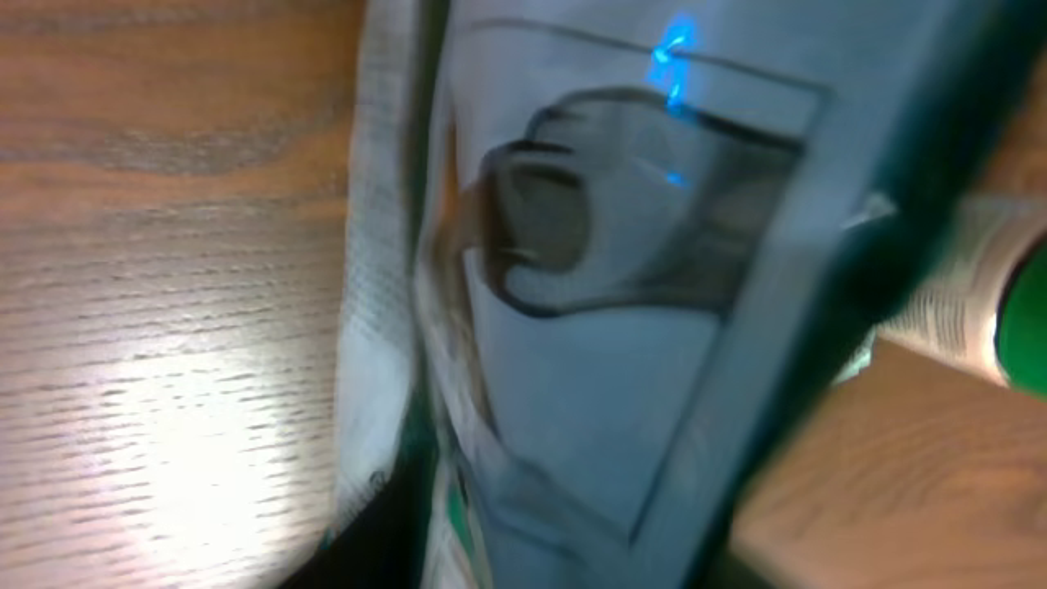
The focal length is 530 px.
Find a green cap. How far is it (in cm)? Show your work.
Position in the image: (1023, 308)
Endpoints: (1021, 265), (1021, 386)
Apparent size = 386 − 265 = 121 px
Real size ≈ 4.2 cm
Distance = focal length × real size / apparent size = 530 × 4.2 / 121 = 18.4 cm
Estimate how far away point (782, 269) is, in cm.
22.1
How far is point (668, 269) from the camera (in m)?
0.204
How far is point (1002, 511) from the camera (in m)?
0.337
